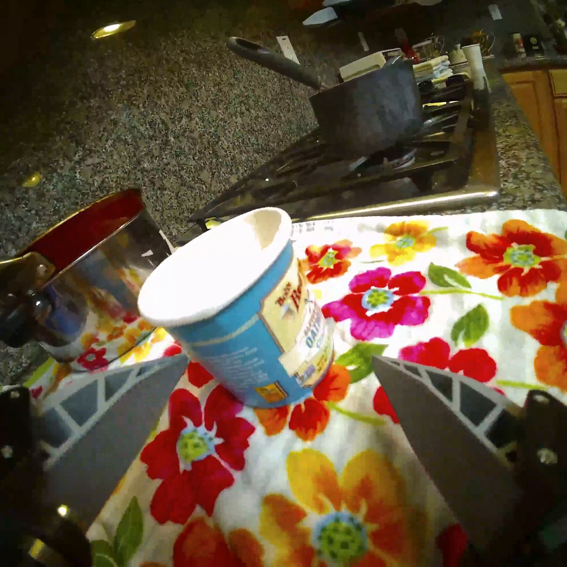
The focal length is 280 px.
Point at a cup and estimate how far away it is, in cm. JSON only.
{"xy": [231, 294], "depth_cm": 9.9}
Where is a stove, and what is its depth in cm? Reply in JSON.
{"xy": [422, 174], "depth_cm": 25.9}
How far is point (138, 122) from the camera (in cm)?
52.1
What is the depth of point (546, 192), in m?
0.188
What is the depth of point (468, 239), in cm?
17.9
